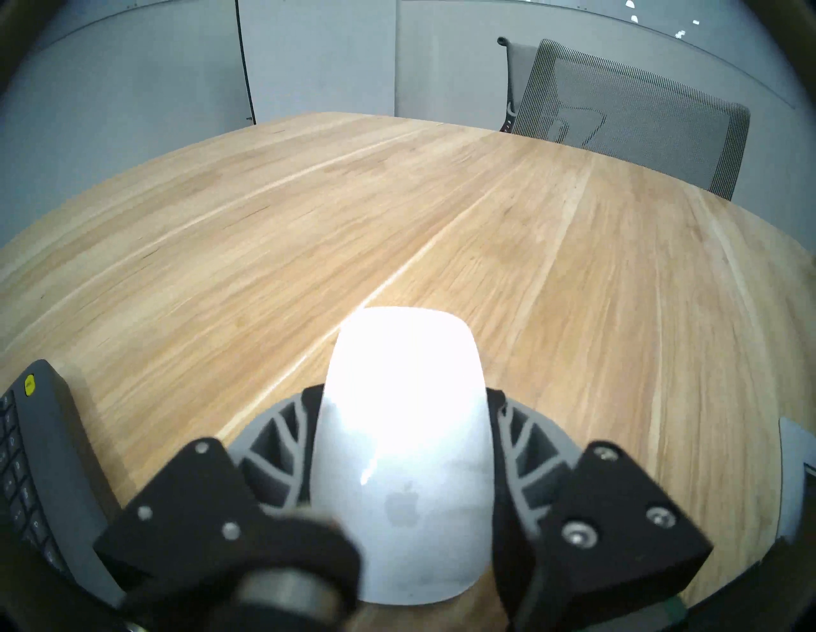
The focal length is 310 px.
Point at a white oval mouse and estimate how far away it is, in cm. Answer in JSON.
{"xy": [403, 442], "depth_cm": 9.1}
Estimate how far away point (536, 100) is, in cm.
58.4
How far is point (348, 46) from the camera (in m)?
1.720
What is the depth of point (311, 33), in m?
1.481
